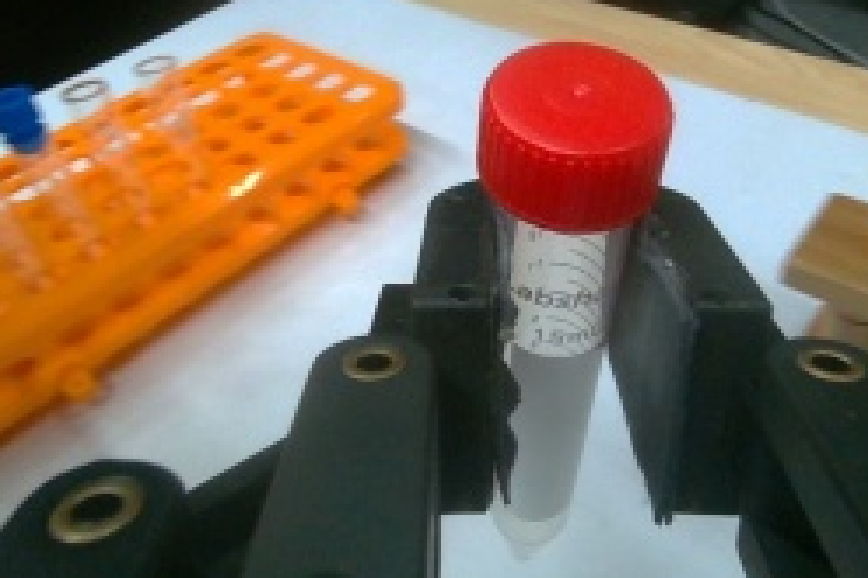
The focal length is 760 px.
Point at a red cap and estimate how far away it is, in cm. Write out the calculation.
Location: (579, 110)
Edges: (575, 43), (575, 229)
Size in the image = 229 - 43 = 186 px
Physical size ≈ 1.9 cm
Distance = focal length · physical size / size in the image = 760 · 1.9 / 186 = 7.8 cm
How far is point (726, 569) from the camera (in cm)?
22.1
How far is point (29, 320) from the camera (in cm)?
26.8
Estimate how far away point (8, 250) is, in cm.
27.0
